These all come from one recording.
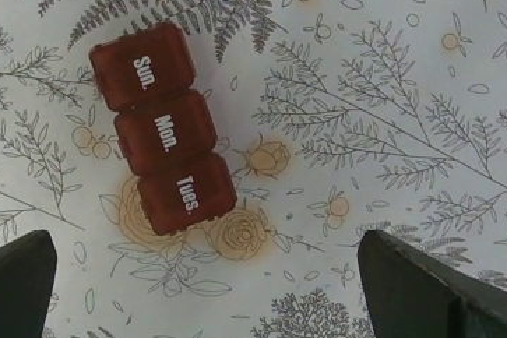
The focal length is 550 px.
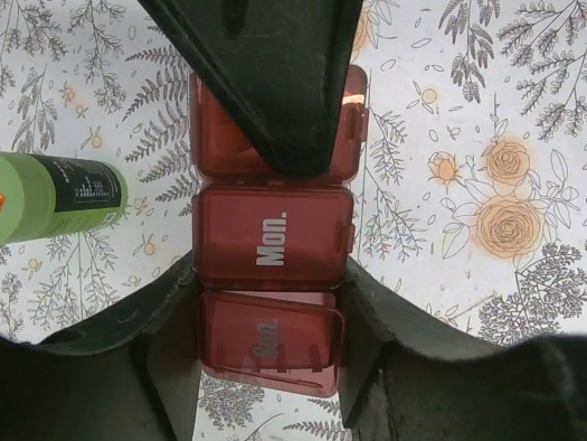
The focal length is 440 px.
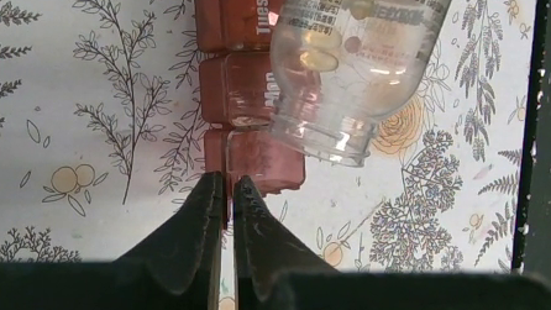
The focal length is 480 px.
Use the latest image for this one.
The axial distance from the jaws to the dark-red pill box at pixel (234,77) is 46 millimeters.
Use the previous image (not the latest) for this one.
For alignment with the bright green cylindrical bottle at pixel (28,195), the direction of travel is left.
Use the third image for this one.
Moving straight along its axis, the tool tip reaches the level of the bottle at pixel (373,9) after 30 millimeters.
